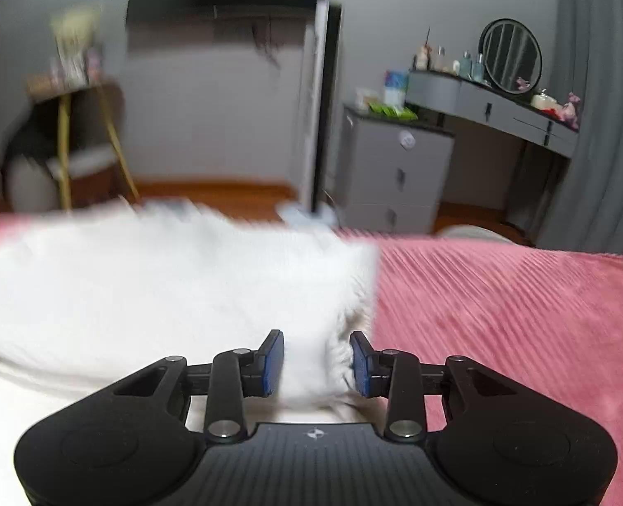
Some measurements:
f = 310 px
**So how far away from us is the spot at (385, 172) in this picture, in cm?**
114.0 centimeters

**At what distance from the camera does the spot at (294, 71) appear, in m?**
1.311 meters

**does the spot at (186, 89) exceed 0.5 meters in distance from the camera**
Yes

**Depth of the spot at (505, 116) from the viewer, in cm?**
100.2 centimeters

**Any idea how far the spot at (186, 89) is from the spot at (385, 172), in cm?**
106.1 centimeters

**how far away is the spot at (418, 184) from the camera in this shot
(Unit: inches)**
46.2 inches

